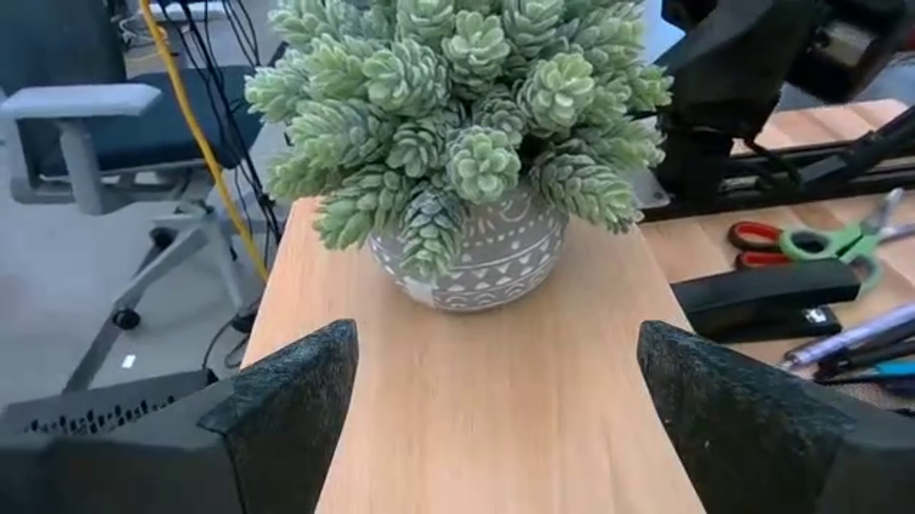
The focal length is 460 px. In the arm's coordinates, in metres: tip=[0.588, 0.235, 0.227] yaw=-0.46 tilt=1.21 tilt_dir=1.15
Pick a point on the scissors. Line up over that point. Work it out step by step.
Scissors: pixel (801, 239)
Spot straight below the gripper: (514, 479)
Offset right in the picture ≈ 0.270 m
Offset up in the picture ≈ 0.250 m
Picture right, in the arm's axes = (cos(yaw), sin(yaw)) = (cos(-0.46), sin(-0.46)) = (0.896, -0.444)
Picture up, in the arm's axes = (-sin(yaw), cos(yaw)) = (0.444, 0.896)
Move = offset right × picture right + offset up × picture up = 0.270 × (0.896, -0.444) + 0.250 × (0.444, 0.896) = (0.353, 0.104) m
Goal = tip + move = (0.588, 0.235) + (0.353, 0.104) = (0.941, 0.339) m
Distance to move = √(0.353² + 0.104²) = 0.368 m
Lined up to begin with (within 0.02 m)? 0.368 ≥ 0.02, so no
